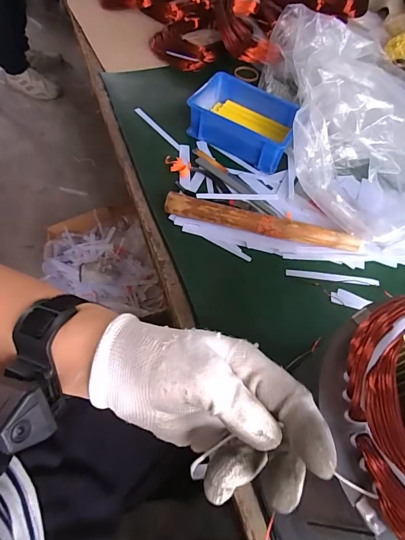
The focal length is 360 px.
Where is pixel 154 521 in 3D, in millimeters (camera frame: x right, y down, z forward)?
(-107, 568, 874)

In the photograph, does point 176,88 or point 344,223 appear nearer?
point 344,223

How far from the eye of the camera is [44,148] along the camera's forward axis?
157.6cm

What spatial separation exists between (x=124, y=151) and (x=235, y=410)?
41.5cm

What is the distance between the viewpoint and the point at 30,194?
1.48 metres

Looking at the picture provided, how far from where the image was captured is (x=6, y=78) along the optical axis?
176.1 cm

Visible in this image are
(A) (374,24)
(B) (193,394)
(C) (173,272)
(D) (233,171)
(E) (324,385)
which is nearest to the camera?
(B) (193,394)

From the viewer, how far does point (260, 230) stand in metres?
0.42

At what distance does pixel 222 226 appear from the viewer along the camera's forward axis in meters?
0.43

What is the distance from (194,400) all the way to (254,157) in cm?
37.9

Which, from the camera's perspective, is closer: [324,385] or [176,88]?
[324,385]

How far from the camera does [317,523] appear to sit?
0.28 meters

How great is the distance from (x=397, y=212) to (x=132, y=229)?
84.9cm

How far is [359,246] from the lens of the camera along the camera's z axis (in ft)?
1.38

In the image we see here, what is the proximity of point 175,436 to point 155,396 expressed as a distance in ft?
0.15

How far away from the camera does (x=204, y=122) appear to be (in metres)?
0.49

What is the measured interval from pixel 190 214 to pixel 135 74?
330 mm

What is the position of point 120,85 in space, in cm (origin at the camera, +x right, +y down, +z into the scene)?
(-13.1, -30.0, 56.5)

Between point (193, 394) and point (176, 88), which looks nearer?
point (193, 394)

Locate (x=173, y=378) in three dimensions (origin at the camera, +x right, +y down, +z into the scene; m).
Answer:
(-0.015, 0.055, 0.193)

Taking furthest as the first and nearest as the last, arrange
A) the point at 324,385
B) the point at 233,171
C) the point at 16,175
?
the point at 16,175 → the point at 233,171 → the point at 324,385

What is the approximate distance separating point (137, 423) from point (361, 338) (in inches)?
5.69

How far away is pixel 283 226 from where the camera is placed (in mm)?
419
